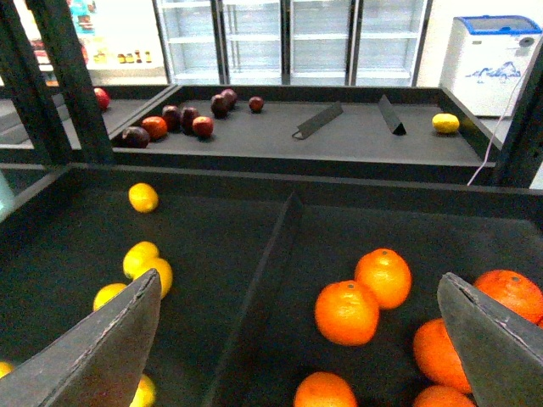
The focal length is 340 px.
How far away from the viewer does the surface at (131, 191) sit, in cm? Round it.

Roughly 84 cm.

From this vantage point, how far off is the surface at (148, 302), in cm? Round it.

That's 9 cm.

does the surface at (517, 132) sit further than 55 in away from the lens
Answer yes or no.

no

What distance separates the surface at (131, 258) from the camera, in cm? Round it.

Looks like 64 cm.

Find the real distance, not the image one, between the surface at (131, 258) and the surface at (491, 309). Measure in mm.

My estimate is 644 mm.

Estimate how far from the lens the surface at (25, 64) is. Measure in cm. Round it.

About 79 cm from the camera.

